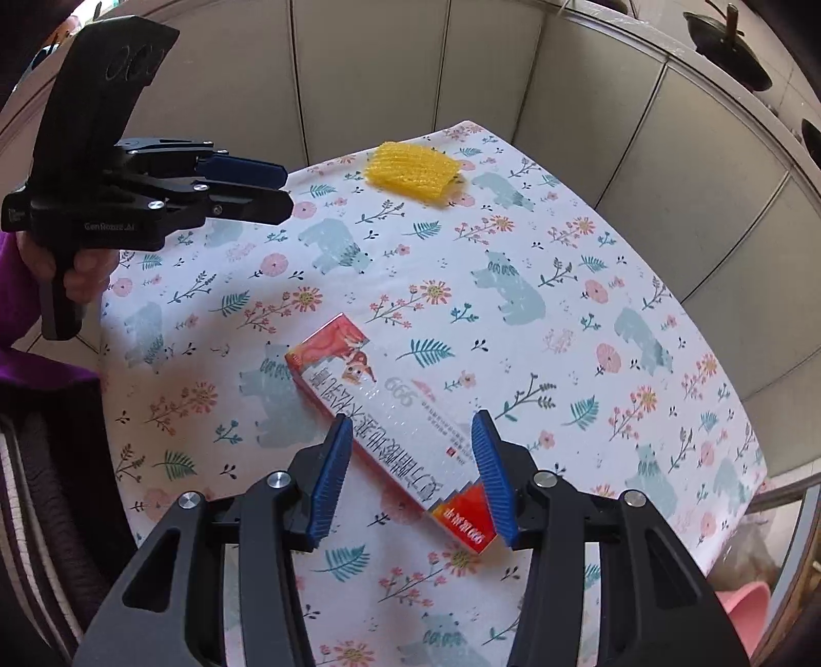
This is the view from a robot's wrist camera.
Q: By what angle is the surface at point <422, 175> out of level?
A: Around 11 deg
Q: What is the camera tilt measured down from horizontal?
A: Around 62 deg
